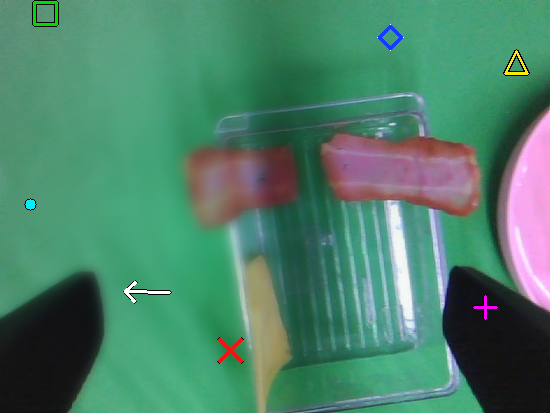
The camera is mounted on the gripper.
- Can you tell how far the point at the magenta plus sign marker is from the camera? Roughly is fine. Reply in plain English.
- The camera is 10 cm from the point at the magenta plus sign marker.
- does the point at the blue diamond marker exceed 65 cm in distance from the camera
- No.
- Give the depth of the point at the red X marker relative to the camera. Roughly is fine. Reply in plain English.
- Close to 32 cm.
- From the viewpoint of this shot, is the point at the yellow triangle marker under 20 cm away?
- No.
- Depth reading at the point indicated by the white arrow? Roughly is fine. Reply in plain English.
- About 32 cm from the camera.
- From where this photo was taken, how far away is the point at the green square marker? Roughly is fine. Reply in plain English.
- 30 cm from the camera.
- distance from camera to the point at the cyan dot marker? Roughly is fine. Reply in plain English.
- The depth is 31 cm.
